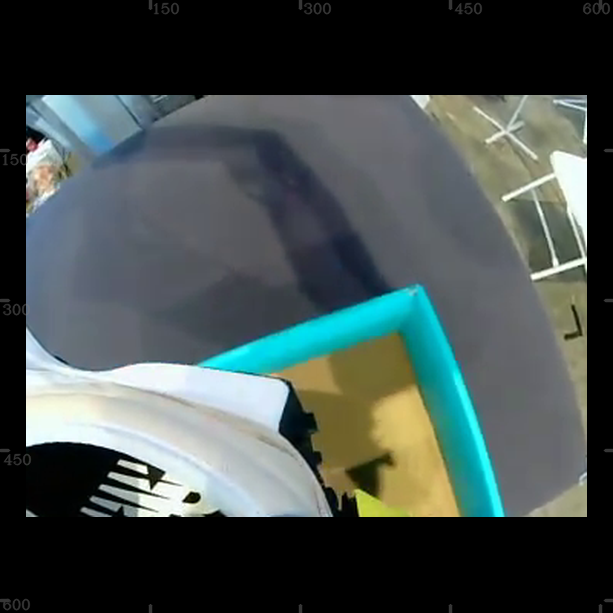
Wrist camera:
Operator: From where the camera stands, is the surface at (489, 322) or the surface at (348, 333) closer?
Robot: The surface at (348, 333)
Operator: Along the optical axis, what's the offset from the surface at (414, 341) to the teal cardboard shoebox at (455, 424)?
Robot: About -7.1 cm
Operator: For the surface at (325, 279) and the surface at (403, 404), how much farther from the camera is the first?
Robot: About 6.6 cm
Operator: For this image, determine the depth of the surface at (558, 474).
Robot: About 32.3 cm
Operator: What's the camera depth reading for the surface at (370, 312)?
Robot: About 29.5 cm
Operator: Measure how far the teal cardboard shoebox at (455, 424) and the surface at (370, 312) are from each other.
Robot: About 14.2 cm
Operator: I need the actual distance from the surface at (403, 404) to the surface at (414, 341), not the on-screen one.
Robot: About 9.0 cm
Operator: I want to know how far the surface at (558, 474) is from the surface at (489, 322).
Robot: About 26.1 cm
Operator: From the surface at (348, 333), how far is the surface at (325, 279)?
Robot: About 12.3 cm
